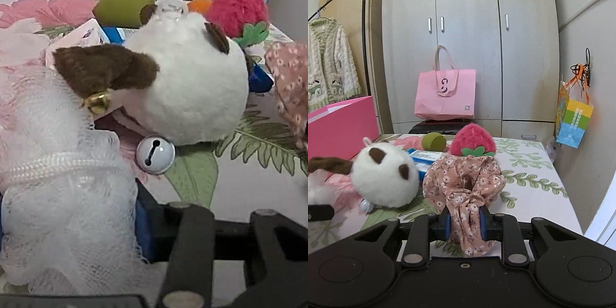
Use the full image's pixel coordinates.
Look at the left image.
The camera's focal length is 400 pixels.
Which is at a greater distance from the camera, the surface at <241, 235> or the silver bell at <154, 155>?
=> The silver bell at <154, 155>.
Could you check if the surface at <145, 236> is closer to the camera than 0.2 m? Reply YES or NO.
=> YES.
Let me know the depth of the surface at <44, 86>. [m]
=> 0.135 m.
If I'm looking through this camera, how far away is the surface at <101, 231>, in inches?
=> 4.5 in.
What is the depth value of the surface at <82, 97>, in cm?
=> 14.1 cm.
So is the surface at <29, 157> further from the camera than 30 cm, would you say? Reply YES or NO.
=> NO.
